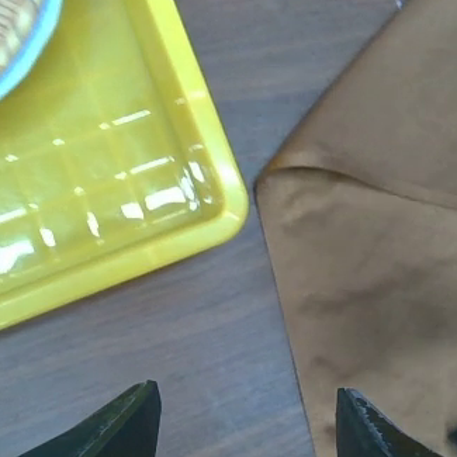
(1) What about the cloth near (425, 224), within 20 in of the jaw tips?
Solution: yes
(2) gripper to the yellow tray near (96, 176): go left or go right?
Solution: left
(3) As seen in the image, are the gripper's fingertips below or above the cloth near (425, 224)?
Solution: below
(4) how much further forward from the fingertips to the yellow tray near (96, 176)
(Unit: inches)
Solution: 6.5 in
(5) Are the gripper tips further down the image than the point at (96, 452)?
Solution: no
